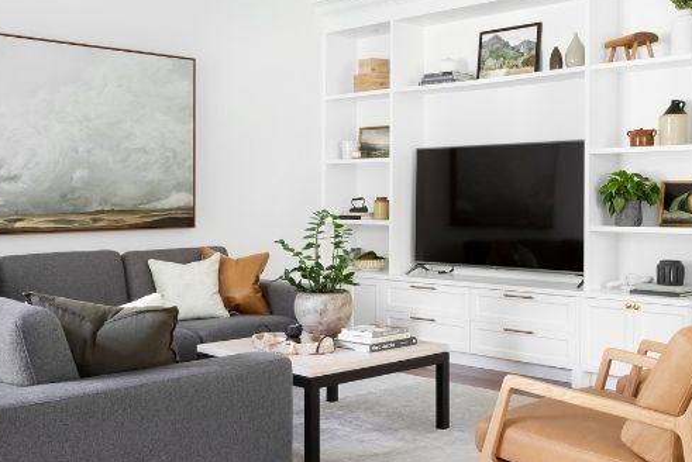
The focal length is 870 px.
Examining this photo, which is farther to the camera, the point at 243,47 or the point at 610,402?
the point at 243,47

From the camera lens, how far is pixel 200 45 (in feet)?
20.7

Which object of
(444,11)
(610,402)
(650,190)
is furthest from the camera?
(444,11)

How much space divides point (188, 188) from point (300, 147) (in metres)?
1.15

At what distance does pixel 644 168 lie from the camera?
5.46 meters

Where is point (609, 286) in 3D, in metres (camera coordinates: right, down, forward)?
(1.67, 0.35, 5.38)

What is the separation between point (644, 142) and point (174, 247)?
10.7 ft

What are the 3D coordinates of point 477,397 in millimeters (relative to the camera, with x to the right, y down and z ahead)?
(782, 991, 5119)

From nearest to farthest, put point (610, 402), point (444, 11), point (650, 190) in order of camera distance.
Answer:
point (610, 402), point (650, 190), point (444, 11)

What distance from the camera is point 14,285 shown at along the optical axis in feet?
16.4

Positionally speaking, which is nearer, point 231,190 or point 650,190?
point 650,190

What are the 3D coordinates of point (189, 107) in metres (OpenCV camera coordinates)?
(-1.09, -0.87, 6.16)

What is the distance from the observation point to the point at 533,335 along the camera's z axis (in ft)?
18.4

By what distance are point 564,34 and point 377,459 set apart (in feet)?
11.1

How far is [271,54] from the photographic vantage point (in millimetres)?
6736

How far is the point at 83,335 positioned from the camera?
2.76m

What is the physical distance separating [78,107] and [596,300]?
347 centimetres

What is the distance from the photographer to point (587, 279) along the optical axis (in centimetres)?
536

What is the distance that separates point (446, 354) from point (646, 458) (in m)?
1.89

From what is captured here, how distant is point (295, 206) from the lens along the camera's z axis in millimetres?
6915

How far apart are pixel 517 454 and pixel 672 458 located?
1.77 ft

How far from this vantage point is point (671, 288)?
16.4 ft
